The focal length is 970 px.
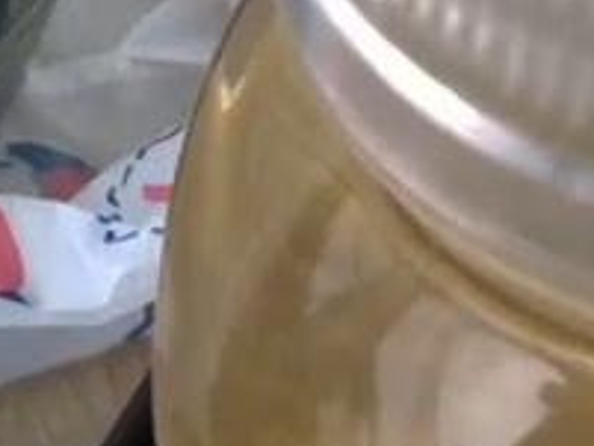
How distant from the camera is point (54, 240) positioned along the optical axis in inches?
6.19

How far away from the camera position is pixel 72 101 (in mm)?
281

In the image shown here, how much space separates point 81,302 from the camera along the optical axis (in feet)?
0.518

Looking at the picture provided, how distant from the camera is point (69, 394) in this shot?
0.231 m

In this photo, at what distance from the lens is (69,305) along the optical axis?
6.19 inches

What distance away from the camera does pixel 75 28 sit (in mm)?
286

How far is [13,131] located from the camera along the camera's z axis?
10.50 inches

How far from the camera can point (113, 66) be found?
0.961ft
